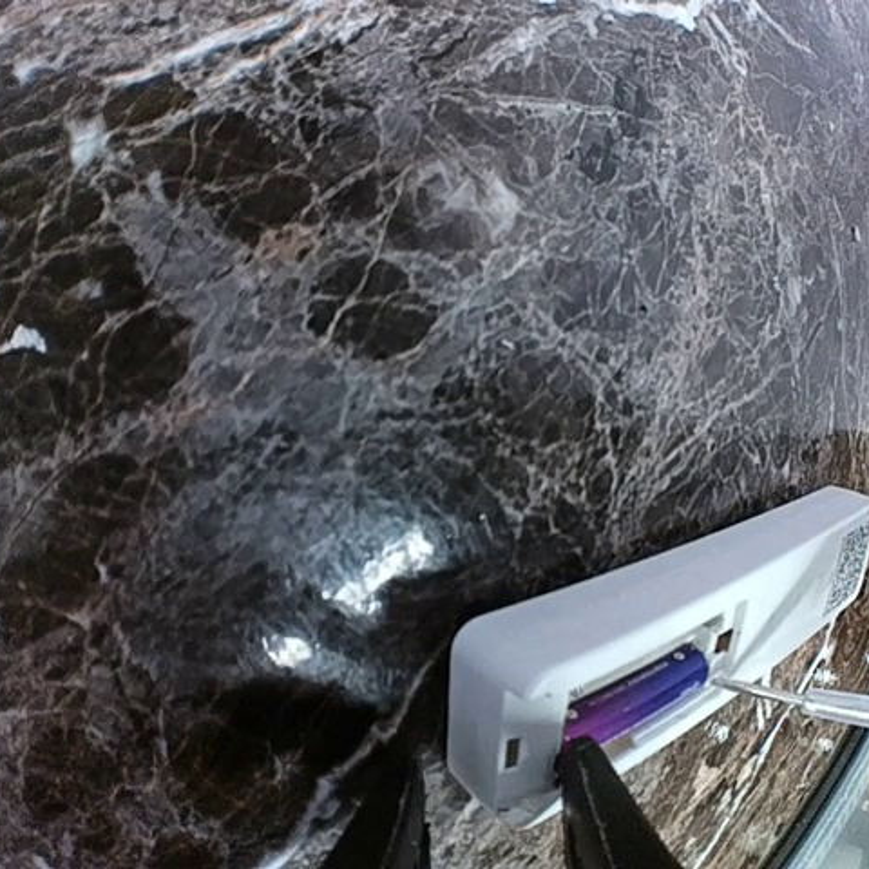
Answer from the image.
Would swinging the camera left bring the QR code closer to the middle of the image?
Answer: No.
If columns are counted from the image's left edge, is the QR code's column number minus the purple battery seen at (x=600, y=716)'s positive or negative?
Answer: Positive.
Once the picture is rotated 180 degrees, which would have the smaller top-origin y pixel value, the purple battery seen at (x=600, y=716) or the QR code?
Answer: The purple battery.
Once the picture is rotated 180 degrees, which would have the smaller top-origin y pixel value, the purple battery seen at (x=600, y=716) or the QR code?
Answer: The purple battery.
